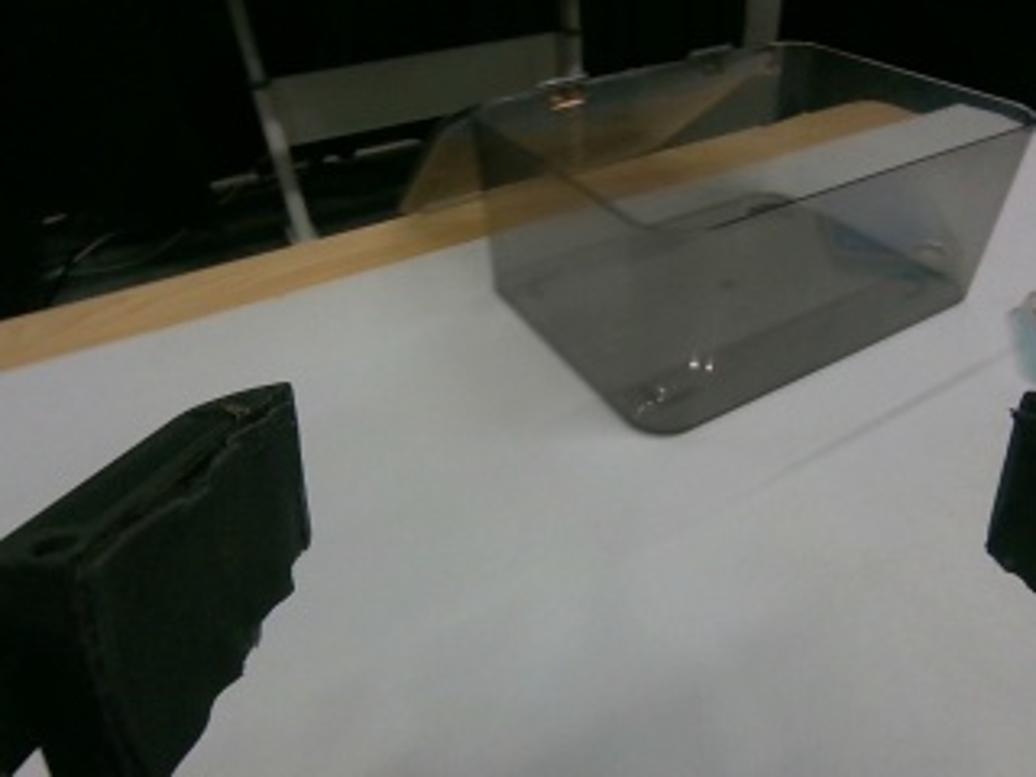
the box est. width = 25.8 centimetres
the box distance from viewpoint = 48.7 centimetres
